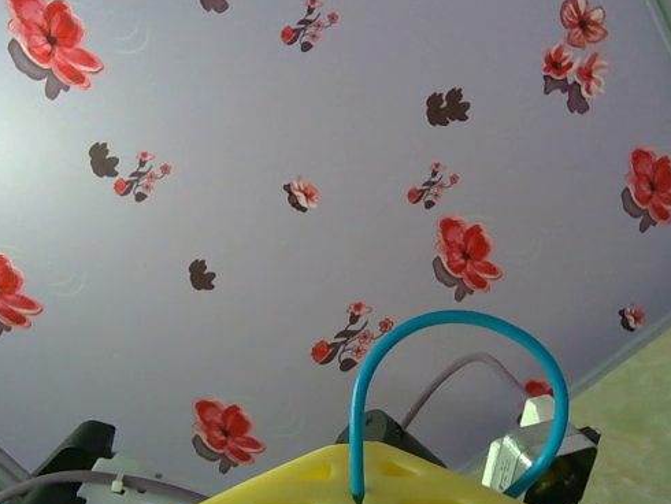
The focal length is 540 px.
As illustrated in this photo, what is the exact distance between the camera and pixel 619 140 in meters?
0.692

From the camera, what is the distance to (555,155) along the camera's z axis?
68.9 cm

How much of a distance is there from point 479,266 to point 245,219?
31.4cm

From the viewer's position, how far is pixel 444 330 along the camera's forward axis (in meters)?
0.725

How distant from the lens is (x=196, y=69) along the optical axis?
61.9 cm

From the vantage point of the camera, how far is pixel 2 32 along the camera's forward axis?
23.17 inches

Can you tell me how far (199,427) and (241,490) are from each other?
2.280 ft

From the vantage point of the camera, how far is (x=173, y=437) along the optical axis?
2.346 feet

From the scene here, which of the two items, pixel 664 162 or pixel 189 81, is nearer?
pixel 189 81

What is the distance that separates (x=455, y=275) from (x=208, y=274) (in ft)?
1.054

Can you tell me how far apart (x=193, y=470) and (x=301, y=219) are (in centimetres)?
37.8

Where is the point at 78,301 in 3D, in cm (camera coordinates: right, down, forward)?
(-31.7, 6.2, 66.2)

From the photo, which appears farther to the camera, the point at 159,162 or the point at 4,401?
the point at 4,401

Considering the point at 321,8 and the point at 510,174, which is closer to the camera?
the point at 321,8

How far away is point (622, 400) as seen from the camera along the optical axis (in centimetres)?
63.2

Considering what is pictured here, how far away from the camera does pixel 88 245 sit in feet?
2.128

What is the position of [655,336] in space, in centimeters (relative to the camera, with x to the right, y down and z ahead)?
(42.7, 11.2, 69.5)

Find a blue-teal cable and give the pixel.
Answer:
(453, 319)
